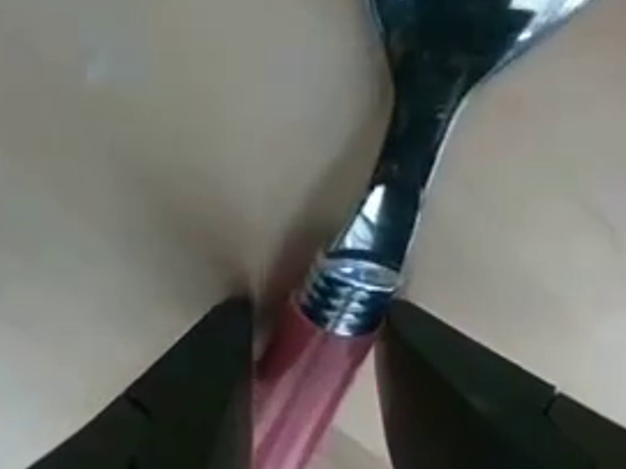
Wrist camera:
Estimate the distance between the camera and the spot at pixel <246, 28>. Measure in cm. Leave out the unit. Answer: 8.2
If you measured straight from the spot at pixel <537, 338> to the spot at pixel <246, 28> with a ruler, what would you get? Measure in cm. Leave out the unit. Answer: 6.9
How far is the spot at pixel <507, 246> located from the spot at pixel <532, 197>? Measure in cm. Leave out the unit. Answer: 0.9
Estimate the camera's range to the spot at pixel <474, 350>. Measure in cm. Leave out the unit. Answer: 9.0
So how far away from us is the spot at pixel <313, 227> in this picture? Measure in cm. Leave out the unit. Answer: 10.1
